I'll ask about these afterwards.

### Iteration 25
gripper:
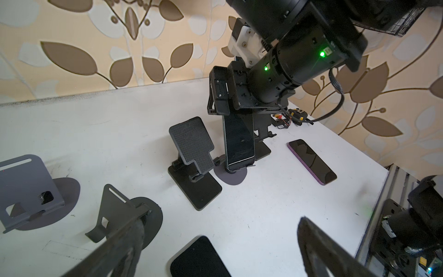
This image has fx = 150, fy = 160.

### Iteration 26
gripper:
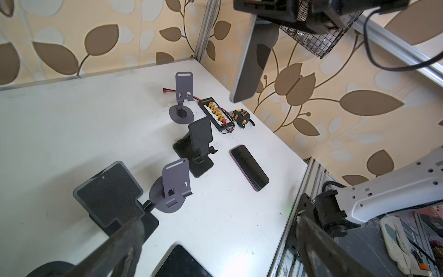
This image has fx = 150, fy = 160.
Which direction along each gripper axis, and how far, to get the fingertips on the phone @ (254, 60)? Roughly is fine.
Right 0.05 metres / up 0.08 metres / forward 0.17 metres
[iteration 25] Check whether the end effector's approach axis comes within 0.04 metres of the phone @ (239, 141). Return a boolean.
False
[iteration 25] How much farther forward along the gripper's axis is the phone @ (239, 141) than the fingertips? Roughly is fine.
0.22 metres
